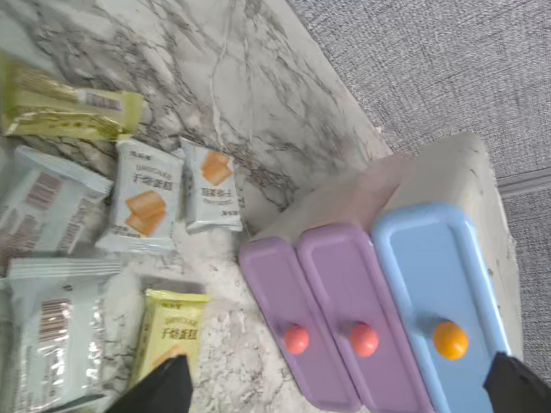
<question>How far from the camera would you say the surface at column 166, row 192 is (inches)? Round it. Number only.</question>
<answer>11</answer>
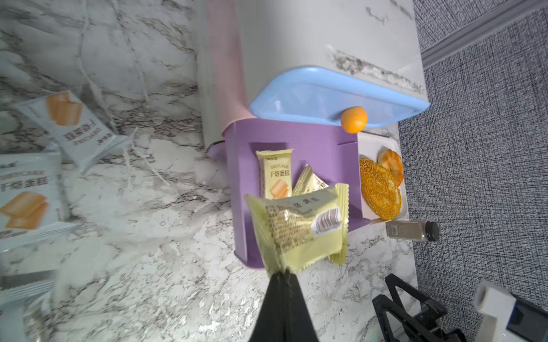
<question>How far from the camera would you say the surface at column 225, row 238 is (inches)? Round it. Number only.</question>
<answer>11</answer>
